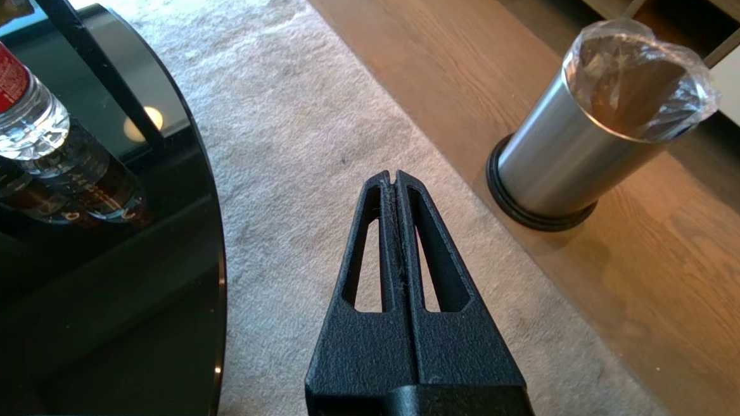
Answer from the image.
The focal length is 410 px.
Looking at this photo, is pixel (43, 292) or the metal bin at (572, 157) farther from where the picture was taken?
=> metal bin at (572, 157)
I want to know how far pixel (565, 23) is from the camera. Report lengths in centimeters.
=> 107.2
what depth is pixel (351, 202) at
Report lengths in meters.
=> 0.821
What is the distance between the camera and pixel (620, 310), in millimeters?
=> 773
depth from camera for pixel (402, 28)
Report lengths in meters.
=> 1.038
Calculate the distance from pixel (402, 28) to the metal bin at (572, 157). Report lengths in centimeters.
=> 58.7
